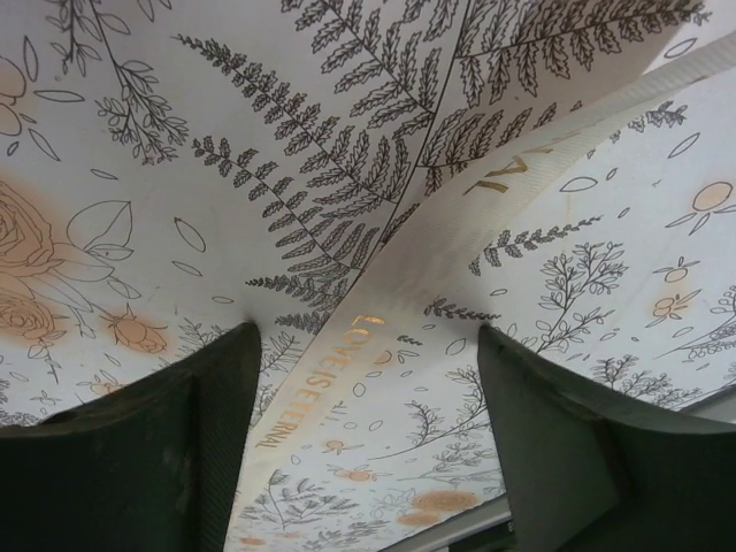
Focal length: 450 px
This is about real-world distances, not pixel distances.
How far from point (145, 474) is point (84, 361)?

~115 mm

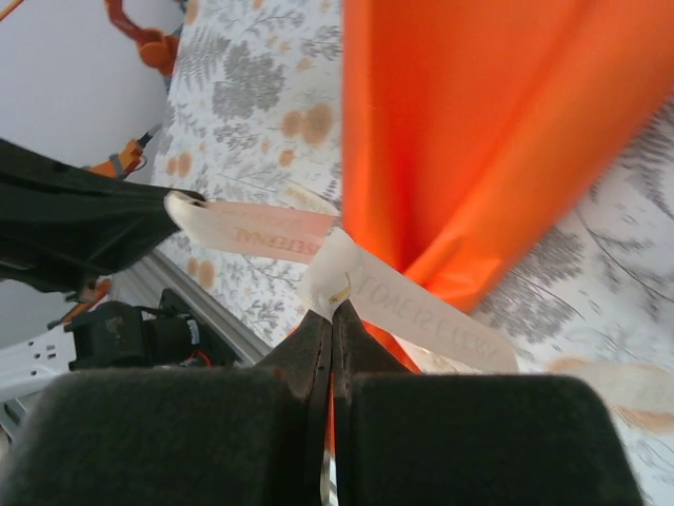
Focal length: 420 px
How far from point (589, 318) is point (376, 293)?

~185 mm

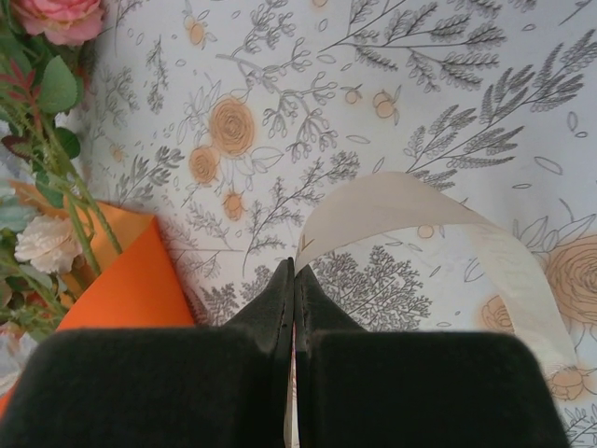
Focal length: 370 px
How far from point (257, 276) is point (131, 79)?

~185 mm

